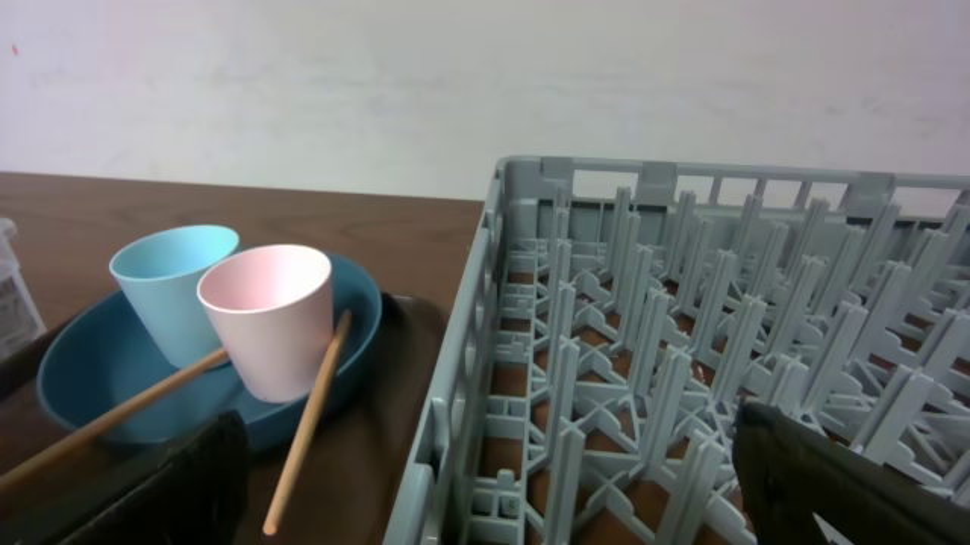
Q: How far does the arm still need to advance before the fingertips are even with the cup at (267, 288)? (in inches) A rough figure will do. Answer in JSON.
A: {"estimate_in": 9}
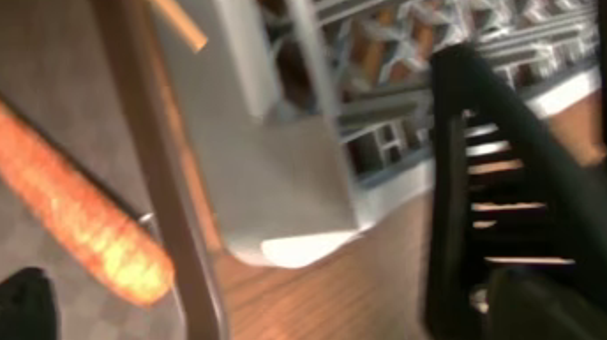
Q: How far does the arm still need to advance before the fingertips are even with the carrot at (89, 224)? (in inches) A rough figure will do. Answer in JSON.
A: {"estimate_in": 4}
